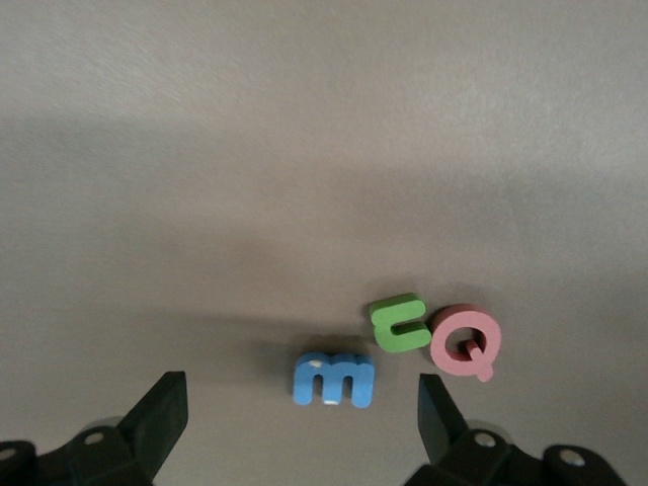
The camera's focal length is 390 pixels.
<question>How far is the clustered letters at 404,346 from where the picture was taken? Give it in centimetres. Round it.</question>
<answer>roughly 17 centimetres</answer>
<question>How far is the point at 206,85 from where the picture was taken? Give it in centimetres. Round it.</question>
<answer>roughly 15 centimetres</answer>
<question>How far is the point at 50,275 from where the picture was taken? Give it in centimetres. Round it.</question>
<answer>roughly 17 centimetres</answer>
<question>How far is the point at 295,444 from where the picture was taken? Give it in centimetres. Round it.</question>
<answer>roughly 20 centimetres</answer>
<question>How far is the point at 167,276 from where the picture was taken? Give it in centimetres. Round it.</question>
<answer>roughly 17 centimetres</answer>
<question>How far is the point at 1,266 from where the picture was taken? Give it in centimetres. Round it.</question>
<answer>roughly 17 centimetres</answer>
